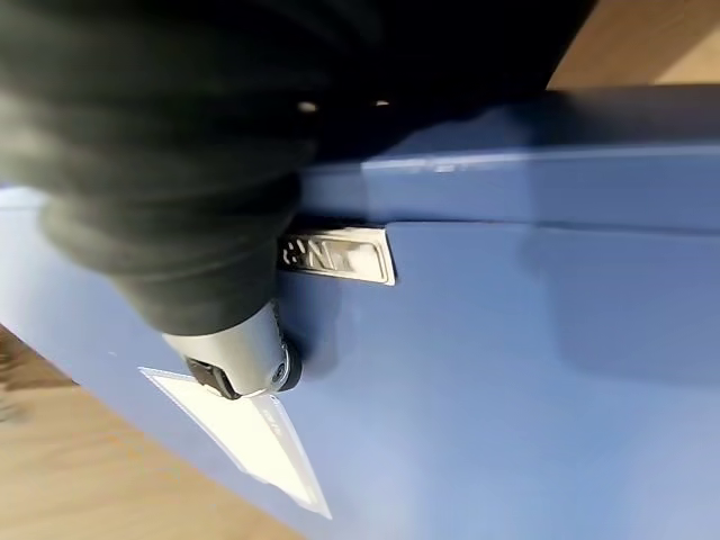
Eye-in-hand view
[request] Which one is less deep in the scene, the spot at pixel (403,350) or the spot at pixel (110,347)?
A: the spot at pixel (403,350)
B: the spot at pixel (110,347)
[reply] A: the spot at pixel (403,350)
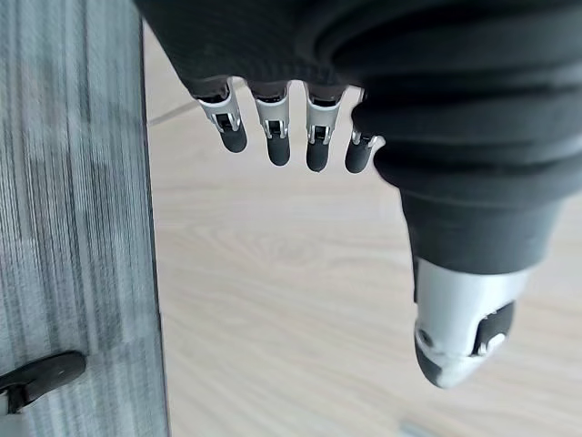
[request] Which one is less deep in the scene, the spot at pixel (289,60) or the spot at pixel (91,242)?
A: the spot at pixel (91,242)
B: the spot at pixel (289,60)
[reply] B: the spot at pixel (289,60)
